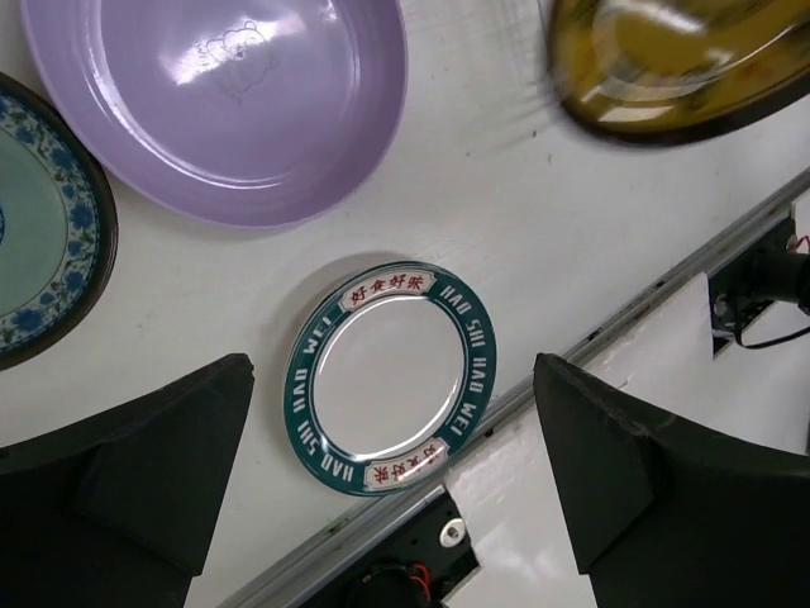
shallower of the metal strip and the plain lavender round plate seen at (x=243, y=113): The plain lavender round plate
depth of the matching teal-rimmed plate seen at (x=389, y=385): 38 centimeters
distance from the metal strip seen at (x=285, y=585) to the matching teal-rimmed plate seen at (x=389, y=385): 18 centimeters
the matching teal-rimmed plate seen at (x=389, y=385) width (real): 18 centimeters
